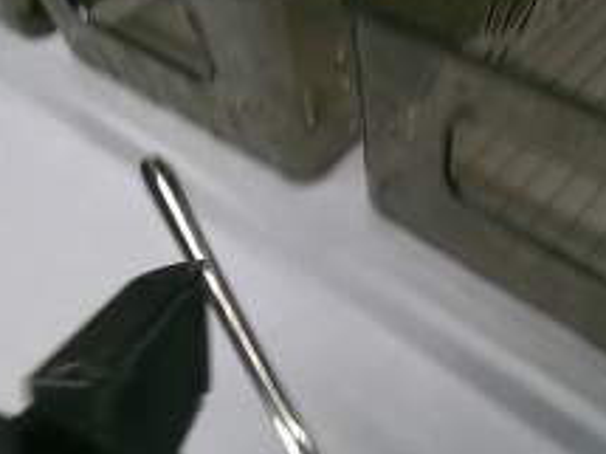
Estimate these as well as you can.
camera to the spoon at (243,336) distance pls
The spoon at (243,336) has a depth from the camera of 18.5 cm.
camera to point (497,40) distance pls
Point (497,40) has a depth from the camera of 21.7 cm.
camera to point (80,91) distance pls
Point (80,91) has a depth from the camera of 27.5 cm.
